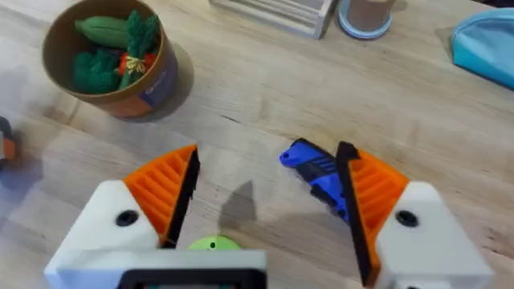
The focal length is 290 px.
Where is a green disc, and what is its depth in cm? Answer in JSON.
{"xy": [218, 242], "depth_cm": 34.6}
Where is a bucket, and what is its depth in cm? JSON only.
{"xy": [129, 103], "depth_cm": 34.8}
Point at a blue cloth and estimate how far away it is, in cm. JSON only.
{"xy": [483, 39], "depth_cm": 38.9}
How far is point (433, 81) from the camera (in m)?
0.42
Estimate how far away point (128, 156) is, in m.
0.40
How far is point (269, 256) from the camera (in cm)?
35.7
